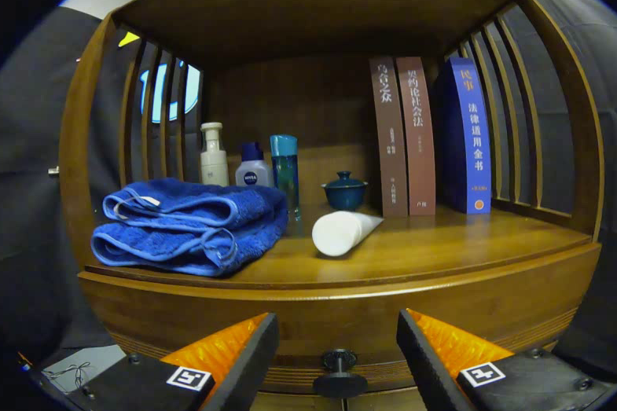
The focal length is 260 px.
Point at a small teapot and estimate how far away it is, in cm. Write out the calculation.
Pixel: (345, 192)
Edge pixels: (323, 189), (365, 192)
Apparent span = √((365 − 323)² + (192 − 189)²) = 42 px
Real span ≈ 6.4 cm
Depth = focal length × real span / apparent span = 260 × 6.4 / 42 = 39.6 cm
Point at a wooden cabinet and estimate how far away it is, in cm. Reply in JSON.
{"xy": [330, 304], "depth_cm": 15.0}
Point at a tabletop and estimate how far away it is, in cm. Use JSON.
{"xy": [456, 245], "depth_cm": 21.4}
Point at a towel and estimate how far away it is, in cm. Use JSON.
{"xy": [188, 226], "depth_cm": 18.1}
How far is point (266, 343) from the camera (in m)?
0.112
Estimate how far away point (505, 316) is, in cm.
15.2
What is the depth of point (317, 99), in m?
0.464
